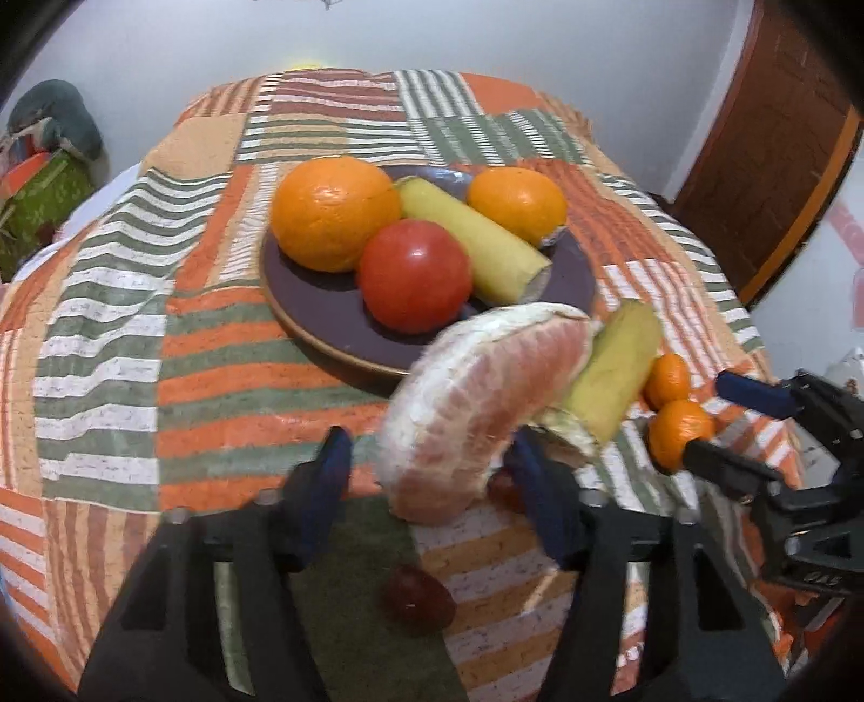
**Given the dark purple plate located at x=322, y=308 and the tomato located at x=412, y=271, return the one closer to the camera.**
tomato

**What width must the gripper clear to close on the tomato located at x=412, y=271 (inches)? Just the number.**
1.8

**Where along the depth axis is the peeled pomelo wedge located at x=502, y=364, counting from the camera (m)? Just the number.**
0.099

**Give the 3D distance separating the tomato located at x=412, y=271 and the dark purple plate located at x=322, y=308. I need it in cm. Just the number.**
4.7

